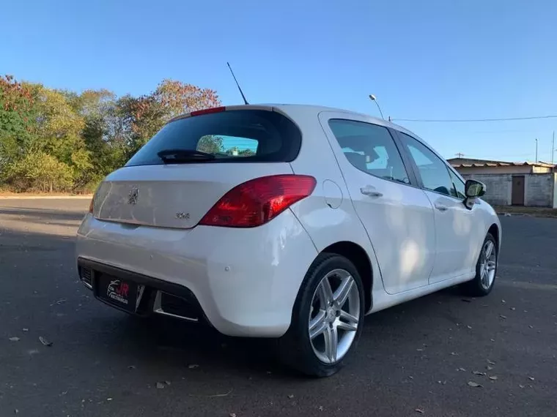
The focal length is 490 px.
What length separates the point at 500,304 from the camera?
16.5 feet

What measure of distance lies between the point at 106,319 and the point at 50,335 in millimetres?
491

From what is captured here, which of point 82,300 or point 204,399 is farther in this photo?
point 82,300

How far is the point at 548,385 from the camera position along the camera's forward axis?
3.02 meters

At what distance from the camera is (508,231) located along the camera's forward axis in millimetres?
13695

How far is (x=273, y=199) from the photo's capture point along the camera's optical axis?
8.70ft

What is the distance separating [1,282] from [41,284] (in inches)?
18.8

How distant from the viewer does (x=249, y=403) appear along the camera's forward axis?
2643mm

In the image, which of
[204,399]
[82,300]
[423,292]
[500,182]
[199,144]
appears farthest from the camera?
[500,182]

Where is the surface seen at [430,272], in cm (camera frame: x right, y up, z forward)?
(126, -53, 403)

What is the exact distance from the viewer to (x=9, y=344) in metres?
3.45

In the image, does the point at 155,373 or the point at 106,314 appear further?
the point at 106,314

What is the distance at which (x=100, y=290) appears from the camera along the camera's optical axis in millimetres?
3225

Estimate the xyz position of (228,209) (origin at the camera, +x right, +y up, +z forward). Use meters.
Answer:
(-0.27, -0.01, 2.63)

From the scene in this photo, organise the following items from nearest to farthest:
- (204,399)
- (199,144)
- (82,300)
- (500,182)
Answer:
(204,399) < (199,144) < (82,300) < (500,182)

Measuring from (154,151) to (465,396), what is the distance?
8.23 feet

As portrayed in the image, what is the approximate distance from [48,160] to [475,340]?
35473 millimetres

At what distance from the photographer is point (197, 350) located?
3.40 metres

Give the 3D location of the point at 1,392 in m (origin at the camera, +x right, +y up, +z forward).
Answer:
(-1.53, -1.02, 2.70)

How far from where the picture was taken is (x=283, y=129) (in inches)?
120

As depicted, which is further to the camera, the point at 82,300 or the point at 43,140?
the point at 43,140

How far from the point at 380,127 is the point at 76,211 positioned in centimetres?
1547

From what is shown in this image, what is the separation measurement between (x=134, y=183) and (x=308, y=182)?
3.63 feet
